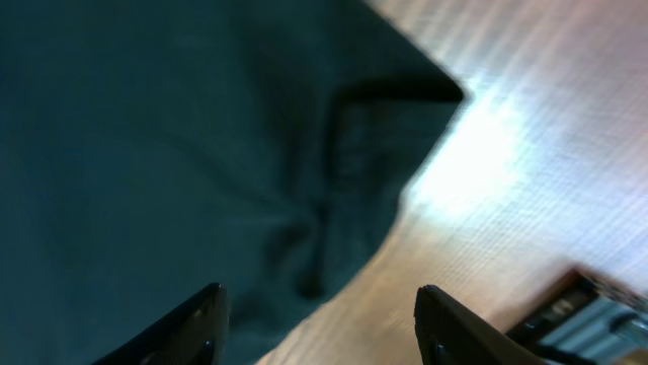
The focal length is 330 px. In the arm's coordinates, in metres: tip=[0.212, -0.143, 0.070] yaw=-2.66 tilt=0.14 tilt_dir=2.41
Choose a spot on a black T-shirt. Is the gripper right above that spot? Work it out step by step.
Black T-shirt: pixel (224, 125)
Where the gripper would land: (313, 166)
Error right in the picture ~ -0.041 m
Error up in the picture ~ 0.021 m
Picture right, in the arm's axes = (cos(yaw), sin(yaw)) = (cos(-2.66), sin(-2.66)) = (-0.886, -0.463)
Picture up, in the arm's axes = (-sin(yaw), cos(yaw)) = (0.463, -0.886)
Move = error right * picture right + error up * picture up = -0.041 * (-0.886, -0.463) + 0.021 * (0.463, -0.886) = (0.046, 0.000) m
Target = tip + move = (0.212, -0.143) + (0.046, 0.000) = (0.258, -0.143) m
Length of the move = sqrt(0.046**2 + 0.000**2) = 0.046 m
Lined up (within 0.02 m)? 0.046 >= 0.02, so no
